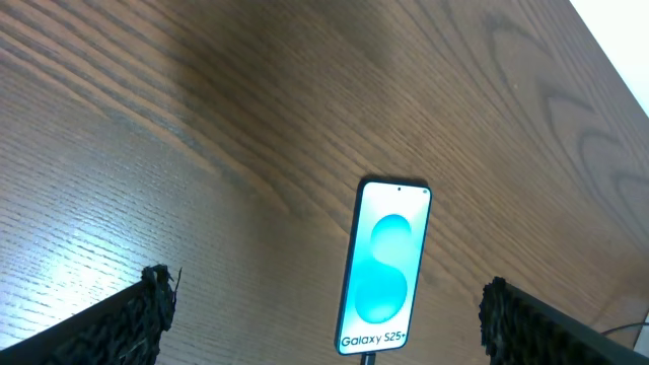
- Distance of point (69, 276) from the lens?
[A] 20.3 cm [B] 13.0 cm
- [A]
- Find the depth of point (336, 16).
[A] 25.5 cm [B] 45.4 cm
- [A]
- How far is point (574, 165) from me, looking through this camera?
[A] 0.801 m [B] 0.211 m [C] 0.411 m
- [C]
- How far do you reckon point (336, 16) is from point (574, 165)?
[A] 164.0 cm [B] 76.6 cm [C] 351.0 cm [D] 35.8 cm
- [D]
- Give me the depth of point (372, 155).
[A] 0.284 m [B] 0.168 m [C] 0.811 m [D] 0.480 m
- [A]
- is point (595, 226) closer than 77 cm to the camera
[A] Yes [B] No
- [A]
